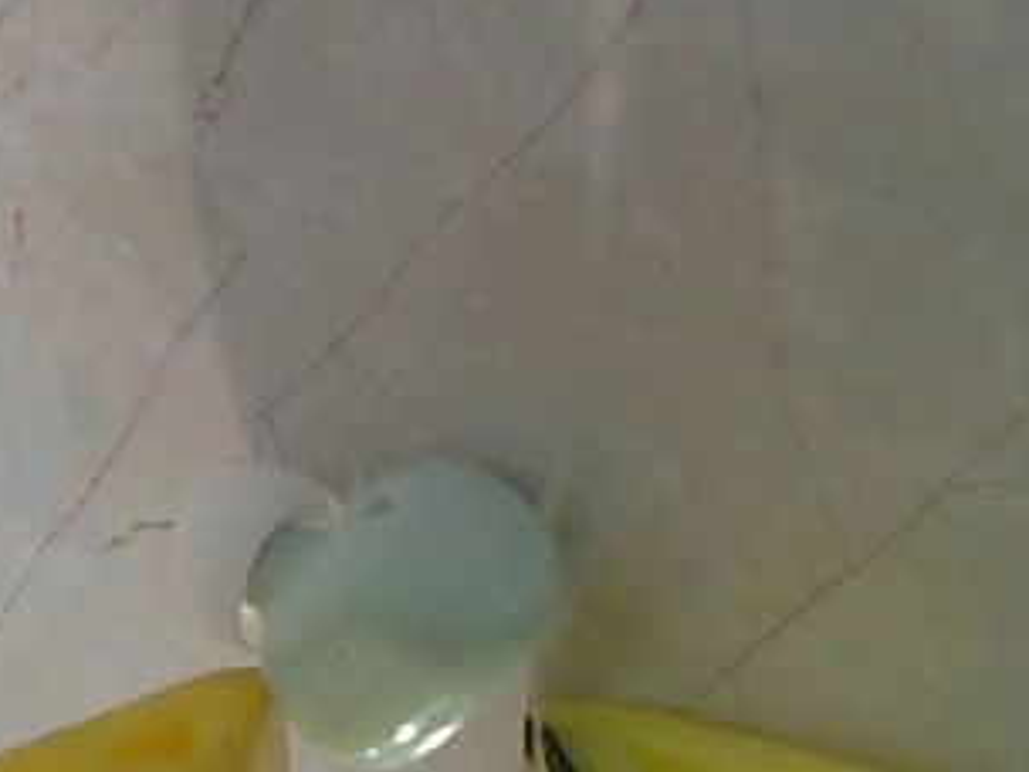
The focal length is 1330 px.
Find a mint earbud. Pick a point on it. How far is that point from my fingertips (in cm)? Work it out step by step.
Where the fingertips would meet: at (414, 740), depth ≈ 9.3 cm
Mint earbud: at (404, 607), depth ≈ 8.3 cm
Ahead = object depth − fingertip depth = 8.3 − 9.3 = -1.0 cm
Right of the fingertips ≈ -0.1 cm
Down from the fingertips ≈ -1.2 cm
Distance = √(ahead² + right² + down²) = √((-1.0)² + (-0.1)² + (-1.2)²) = 1.6 cm
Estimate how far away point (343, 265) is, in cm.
8.6
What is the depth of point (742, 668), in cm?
8.2
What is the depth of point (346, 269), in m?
0.09
